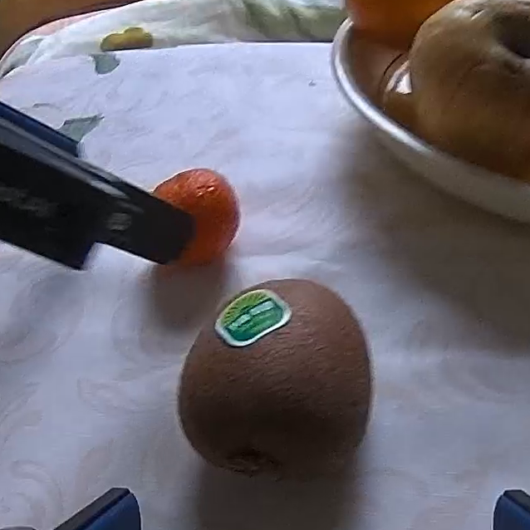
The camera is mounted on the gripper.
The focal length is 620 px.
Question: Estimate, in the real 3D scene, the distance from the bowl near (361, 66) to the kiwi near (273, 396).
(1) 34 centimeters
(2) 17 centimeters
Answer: 2

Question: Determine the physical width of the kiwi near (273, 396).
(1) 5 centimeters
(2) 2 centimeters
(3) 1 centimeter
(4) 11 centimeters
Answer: 1

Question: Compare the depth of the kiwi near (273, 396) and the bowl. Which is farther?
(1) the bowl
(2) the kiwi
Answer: 1

